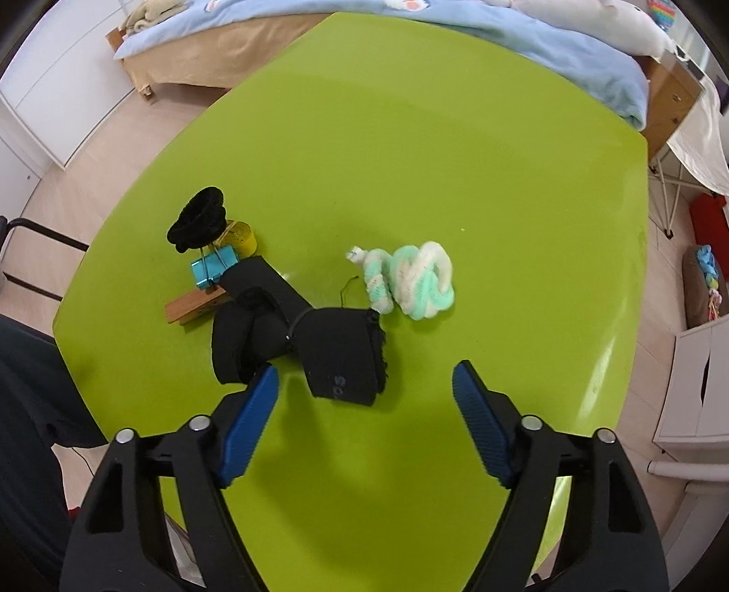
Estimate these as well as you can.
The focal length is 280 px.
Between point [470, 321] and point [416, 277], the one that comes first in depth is point [416, 277].
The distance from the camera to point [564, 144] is 17.8 centimetres.
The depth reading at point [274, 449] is 12.1 centimetres.
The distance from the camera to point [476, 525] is 10.5 centimetres.
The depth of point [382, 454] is 12.0 centimetres.
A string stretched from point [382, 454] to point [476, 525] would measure 7.1 centimetres.
